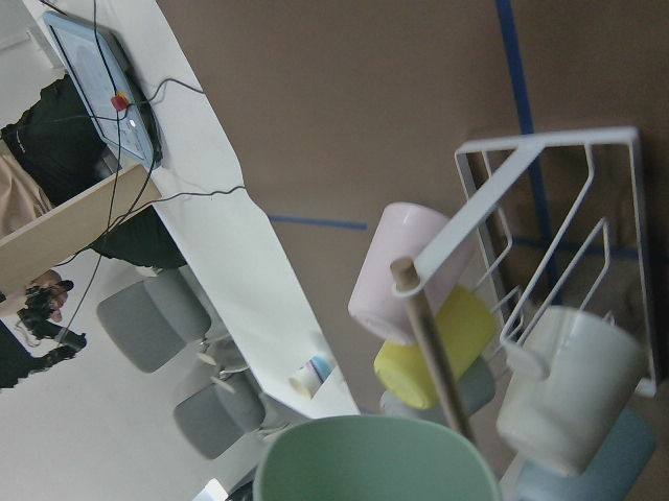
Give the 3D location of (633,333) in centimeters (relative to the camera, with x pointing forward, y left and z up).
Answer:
(40.7, -25.1, -6.7)

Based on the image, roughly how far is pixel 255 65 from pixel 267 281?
0.640 m

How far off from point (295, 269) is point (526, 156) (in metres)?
0.455

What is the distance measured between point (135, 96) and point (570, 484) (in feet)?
3.059

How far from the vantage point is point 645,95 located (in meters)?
0.297

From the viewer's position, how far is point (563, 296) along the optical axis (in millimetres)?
434

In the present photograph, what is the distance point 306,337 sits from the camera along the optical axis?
44.64 inches

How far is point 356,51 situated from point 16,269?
3.152 feet

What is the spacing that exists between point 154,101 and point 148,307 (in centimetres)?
176.7

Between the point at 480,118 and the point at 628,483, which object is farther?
the point at 480,118

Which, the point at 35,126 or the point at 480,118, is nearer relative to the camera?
the point at 480,118

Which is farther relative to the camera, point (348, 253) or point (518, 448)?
point (348, 253)

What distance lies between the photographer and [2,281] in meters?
1.026

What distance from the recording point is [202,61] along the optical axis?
1.882 feet

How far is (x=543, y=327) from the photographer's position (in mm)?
328

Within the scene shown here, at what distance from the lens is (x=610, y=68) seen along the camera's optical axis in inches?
11.82

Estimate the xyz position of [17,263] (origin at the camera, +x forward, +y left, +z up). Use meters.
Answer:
(1.039, 0.681, -0.022)

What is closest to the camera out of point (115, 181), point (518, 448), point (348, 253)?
point (518, 448)

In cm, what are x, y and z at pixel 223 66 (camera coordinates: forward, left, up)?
(55.4, 12.7, 21.3)

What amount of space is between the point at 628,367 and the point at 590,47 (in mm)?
201

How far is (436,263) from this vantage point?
0.924ft

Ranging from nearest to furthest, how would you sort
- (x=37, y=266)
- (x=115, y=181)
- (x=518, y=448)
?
1. (x=518, y=448)
2. (x=37, y=266)
3. (x=115, y=181)

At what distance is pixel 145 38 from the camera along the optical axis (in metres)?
0.816
